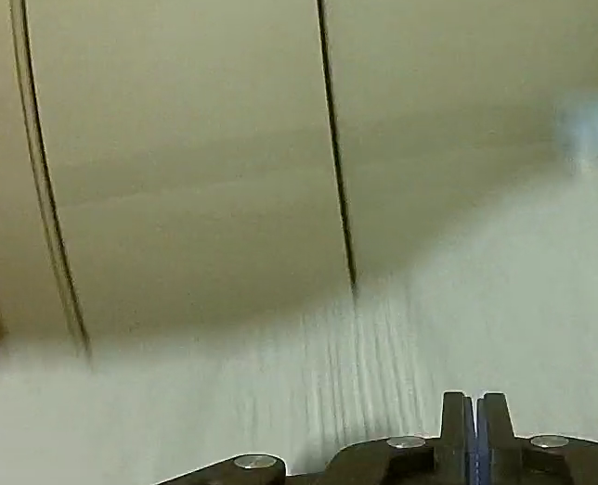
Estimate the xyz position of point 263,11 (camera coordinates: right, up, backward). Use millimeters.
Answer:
(-110, 594, -1760)

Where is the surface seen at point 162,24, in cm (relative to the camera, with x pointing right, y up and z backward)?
(-37.8, 56.8, -178.2)

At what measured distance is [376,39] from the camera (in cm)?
176.6

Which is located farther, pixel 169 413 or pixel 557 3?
pixel 557 3

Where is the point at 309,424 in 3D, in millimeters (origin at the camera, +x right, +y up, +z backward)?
(8, -220, -838)

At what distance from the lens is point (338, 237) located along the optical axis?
189.0 cm

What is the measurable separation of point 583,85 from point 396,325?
1.048 meters

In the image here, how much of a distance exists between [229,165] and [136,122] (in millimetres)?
285

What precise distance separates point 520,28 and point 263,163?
76.9cm

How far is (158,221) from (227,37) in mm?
523

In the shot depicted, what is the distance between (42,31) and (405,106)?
1029 millimetres

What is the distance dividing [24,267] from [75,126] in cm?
45.7

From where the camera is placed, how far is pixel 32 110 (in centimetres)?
189.2

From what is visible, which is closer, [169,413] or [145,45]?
[169,413]

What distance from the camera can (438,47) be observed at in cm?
175.9

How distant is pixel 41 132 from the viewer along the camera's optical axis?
1.876 meters

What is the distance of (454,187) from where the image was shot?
72.41 inches

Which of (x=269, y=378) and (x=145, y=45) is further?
(x=145, y=45)

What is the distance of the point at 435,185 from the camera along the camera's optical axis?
1.841 m

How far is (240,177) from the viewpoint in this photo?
1.868 m

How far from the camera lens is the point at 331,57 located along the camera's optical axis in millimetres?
1785
